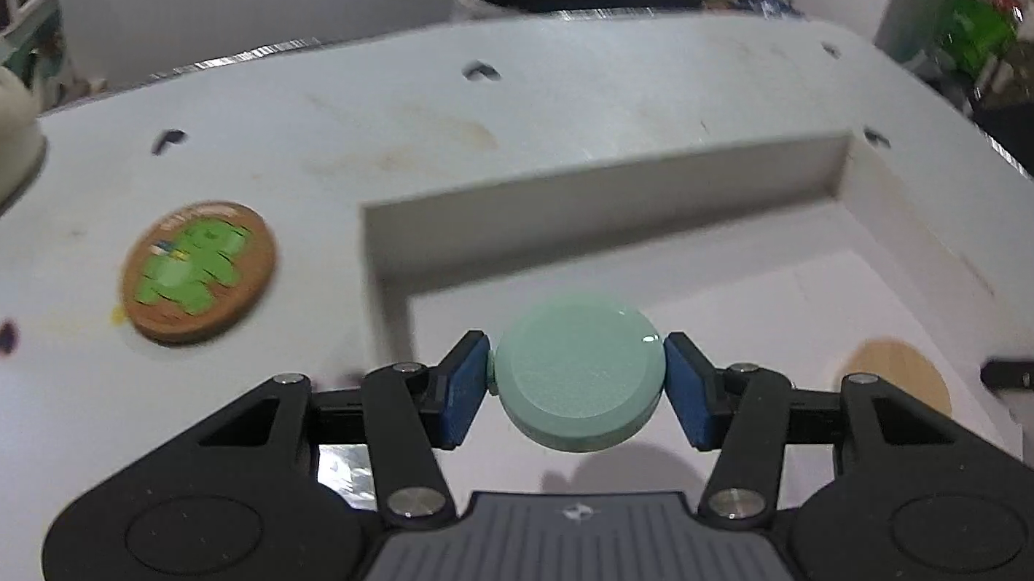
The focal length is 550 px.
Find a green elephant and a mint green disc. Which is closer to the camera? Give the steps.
Green elephant: pixel (199, 272), depth ≈ 23.4 cm
Mint green disc: pixel (578, 375), depth ≈ 12.8 cm
Depths: 12.8 < 23.4
Closer: mint green disc
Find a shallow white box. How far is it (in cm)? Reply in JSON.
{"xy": [599, 188], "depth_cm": 27.7}
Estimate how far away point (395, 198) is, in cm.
23.1
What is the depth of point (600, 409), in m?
0.122
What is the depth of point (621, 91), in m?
0.425
